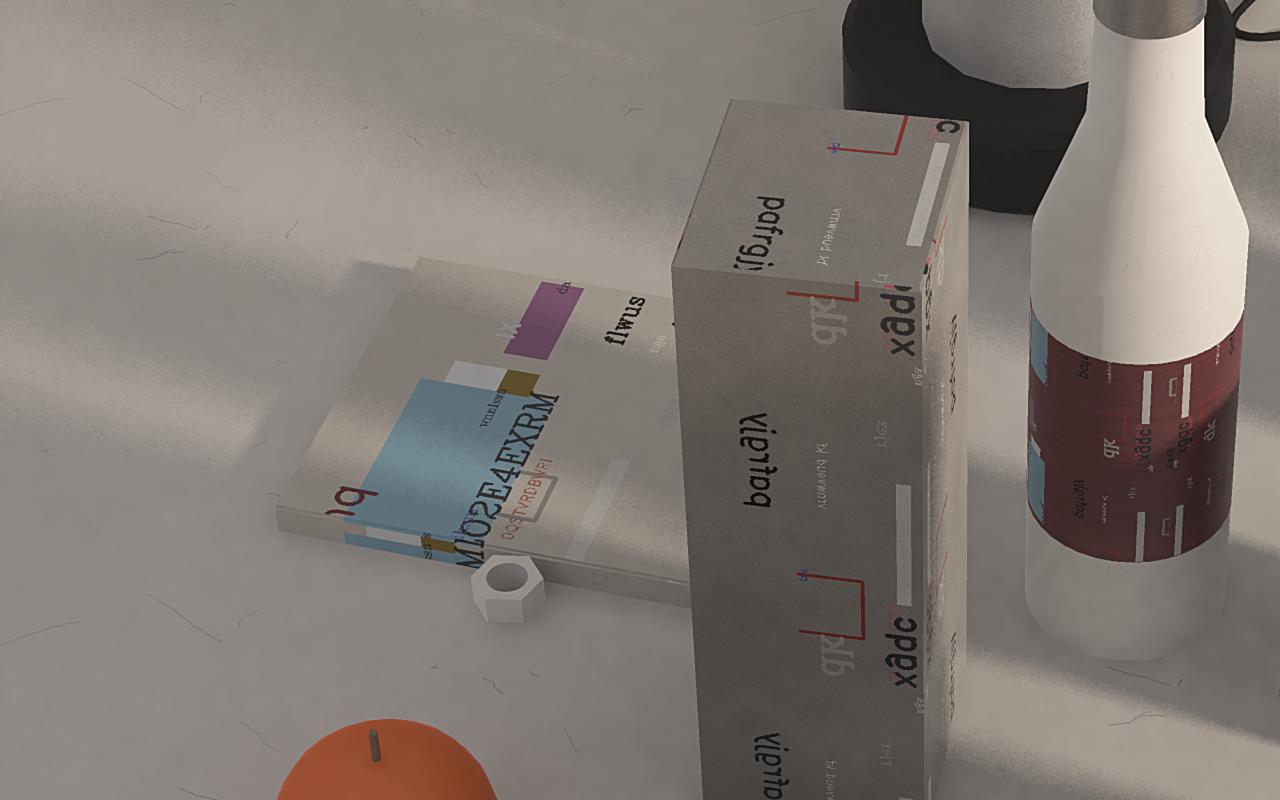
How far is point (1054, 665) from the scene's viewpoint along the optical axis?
3.688 ft

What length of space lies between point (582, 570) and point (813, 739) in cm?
12.7

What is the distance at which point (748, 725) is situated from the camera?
105.7cm

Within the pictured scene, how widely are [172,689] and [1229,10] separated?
1.469ft

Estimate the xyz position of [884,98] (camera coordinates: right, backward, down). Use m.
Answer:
(0.083, -1.287, -0.102)

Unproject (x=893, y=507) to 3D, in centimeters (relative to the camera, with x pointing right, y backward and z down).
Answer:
(6.6, -99.0, 2.8)

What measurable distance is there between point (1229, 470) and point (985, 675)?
95mm

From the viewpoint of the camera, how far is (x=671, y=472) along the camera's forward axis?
1182mm

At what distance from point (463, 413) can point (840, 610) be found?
8.87 inches

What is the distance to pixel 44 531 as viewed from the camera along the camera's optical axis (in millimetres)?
1192

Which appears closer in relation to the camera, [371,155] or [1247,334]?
[1247,334]

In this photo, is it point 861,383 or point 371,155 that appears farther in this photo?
point 371,155

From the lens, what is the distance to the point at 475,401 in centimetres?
121.3

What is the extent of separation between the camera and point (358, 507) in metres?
1.178

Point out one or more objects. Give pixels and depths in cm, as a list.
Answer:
- nut [506,577]: 115.9 cm

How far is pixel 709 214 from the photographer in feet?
3.175

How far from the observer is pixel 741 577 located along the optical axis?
3.346 ft

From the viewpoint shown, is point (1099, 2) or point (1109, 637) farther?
point (1109, 637)
